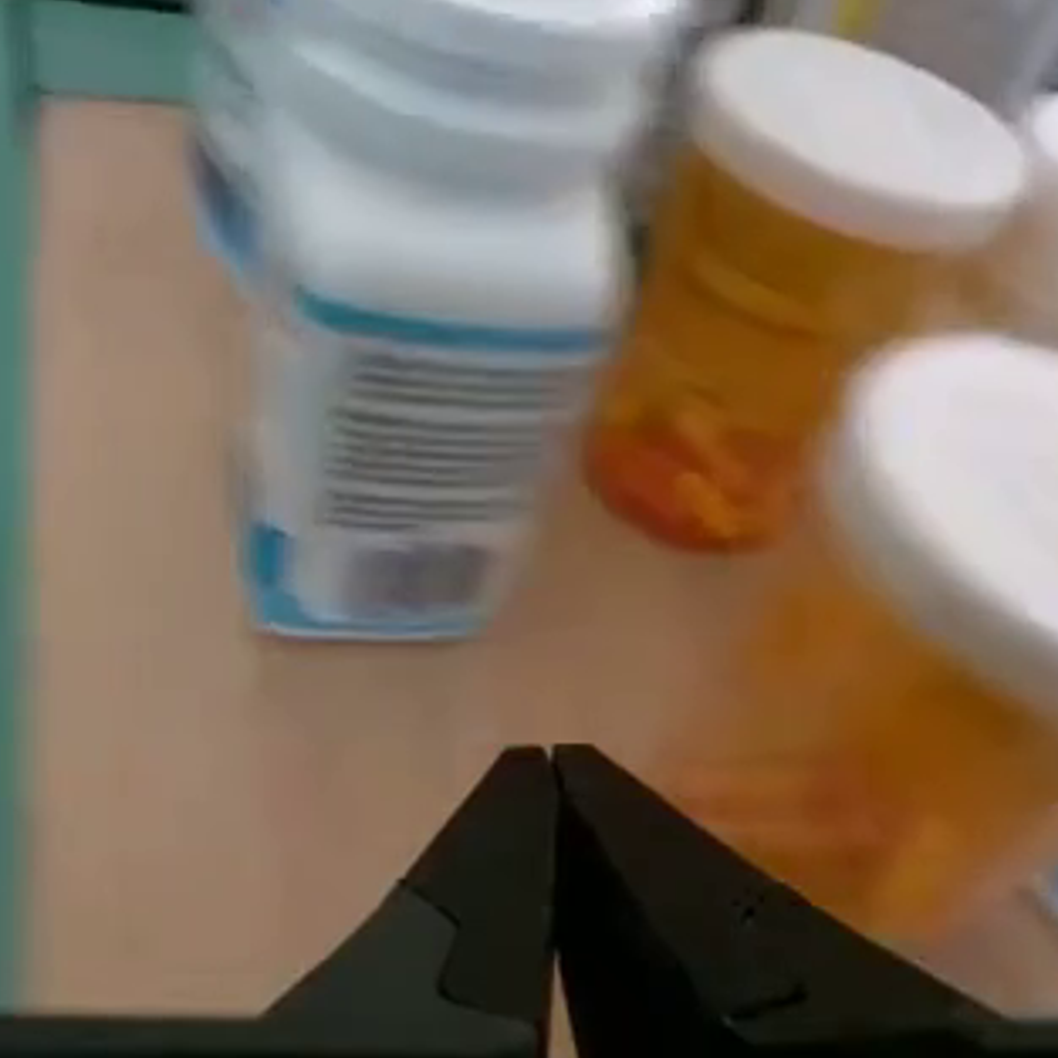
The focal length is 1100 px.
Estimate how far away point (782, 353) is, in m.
0.151
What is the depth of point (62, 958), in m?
0.117
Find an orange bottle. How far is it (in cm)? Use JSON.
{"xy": [850, 174], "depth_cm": 13.2}
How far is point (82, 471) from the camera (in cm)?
16.2
